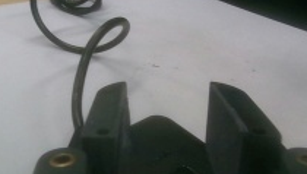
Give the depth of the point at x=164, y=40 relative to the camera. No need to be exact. 41 centimeters
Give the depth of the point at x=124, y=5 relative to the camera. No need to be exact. 49 centimeters
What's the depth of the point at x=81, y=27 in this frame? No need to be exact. 40 centimeters
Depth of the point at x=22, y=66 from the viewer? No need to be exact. 30 centimeters
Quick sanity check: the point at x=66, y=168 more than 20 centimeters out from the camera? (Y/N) N
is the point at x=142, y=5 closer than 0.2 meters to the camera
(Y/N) N
